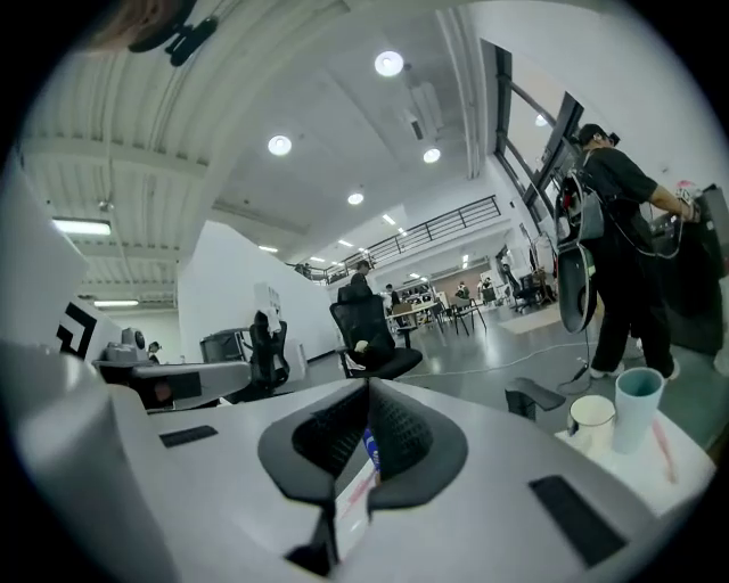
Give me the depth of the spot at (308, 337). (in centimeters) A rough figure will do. 447
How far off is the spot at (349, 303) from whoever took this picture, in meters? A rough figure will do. 1.67
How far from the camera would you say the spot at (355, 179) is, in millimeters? 5599
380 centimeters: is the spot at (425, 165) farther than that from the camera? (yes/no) Yes
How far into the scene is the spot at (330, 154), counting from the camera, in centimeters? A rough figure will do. 438
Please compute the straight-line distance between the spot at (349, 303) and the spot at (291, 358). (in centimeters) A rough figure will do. 222
